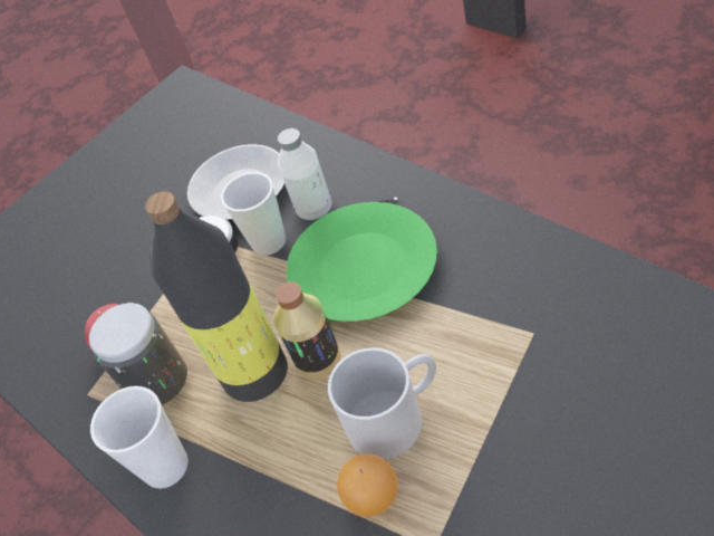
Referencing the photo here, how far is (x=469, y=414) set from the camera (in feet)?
3.12

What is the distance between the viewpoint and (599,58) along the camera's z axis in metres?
2.39

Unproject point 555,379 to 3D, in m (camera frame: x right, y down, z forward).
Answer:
(0.224, 0.126, 0.957)

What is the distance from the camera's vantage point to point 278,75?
8.760 feet

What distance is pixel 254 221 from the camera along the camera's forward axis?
3.639 ft

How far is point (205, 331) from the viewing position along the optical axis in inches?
35.76

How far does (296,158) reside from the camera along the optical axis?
1.12m

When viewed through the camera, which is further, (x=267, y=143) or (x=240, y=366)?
(x=267, y=143)

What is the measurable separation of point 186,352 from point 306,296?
0.23 metres

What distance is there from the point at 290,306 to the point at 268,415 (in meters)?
0.15

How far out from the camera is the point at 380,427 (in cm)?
88.4

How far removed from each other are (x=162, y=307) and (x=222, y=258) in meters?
0.33

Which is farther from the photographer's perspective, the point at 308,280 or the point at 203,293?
the point at 308,280

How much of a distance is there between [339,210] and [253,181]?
0.416 ft

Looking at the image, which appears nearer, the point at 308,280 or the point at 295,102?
the point at 308,280

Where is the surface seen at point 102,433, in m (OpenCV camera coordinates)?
(-0.283, 0.184, 0.920)

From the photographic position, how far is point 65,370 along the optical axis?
111.8 cm
